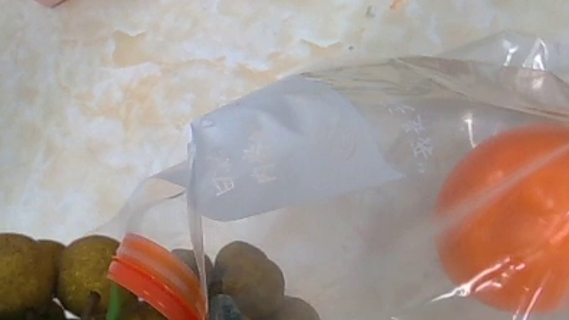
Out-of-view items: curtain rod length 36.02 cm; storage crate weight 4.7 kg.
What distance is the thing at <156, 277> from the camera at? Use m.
0.113 meters
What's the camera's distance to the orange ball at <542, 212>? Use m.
0.246 meters
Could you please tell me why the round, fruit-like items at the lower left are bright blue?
They aren't bright blue; they are a brownish-green colour.
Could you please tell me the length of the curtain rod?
36.02 cm
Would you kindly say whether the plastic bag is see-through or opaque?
Mostly see-through
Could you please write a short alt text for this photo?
A plastic bag and some round, fruit-like items lie on a mottled surface.
